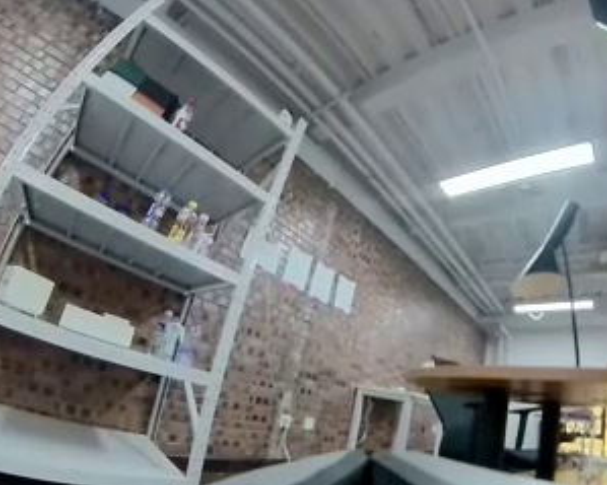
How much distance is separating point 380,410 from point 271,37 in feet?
10.350

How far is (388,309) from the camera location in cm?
285.0

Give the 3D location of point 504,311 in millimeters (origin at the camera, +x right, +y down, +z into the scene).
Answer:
(3282, 1038, 4266)

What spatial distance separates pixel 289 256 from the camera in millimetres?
2162

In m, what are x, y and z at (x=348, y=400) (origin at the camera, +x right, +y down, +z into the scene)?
(0.345, 1.283, 2.243)

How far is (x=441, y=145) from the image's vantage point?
2.567 meters

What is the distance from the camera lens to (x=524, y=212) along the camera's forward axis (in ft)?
8.802

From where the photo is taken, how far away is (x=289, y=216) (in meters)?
2.236

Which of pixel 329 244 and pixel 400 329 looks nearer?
pixel 329 244

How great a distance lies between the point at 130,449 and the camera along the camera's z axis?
1.002 meters

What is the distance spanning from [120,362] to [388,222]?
2.802 metres

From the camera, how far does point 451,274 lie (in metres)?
4.049

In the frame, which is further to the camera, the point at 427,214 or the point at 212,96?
the point at 427,214

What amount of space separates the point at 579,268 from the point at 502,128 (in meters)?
2.571

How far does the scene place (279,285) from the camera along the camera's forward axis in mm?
2053

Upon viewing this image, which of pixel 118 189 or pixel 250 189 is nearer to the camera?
pixel 250 189

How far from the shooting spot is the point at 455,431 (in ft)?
4.293

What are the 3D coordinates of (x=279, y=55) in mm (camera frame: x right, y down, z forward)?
(-193, -1318, 2084)

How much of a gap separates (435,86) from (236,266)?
1739 millimetres

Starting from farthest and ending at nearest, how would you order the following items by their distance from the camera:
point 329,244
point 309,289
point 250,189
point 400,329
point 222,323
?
point 400,329 → point 329,244 → point 309,289 → point 222,323 → point 250,189

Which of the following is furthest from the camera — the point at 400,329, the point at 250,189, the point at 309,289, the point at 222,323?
the point at 400,329

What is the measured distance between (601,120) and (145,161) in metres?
3.093

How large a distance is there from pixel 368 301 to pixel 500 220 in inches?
67.08
